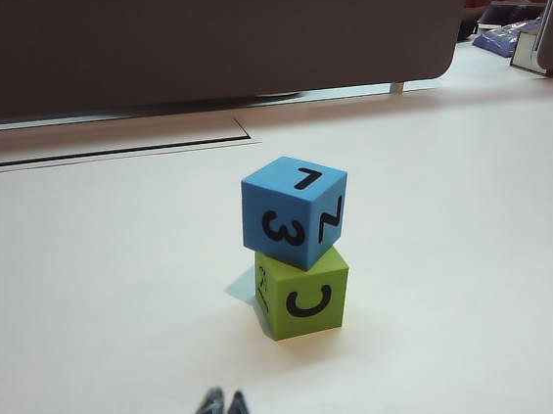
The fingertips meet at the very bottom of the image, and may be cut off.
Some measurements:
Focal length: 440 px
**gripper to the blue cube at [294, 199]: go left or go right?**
right

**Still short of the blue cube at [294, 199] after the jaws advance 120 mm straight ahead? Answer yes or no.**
yes

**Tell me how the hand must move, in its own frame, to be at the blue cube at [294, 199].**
right: 21 mm, down: 31 mm and forward: 172 mm

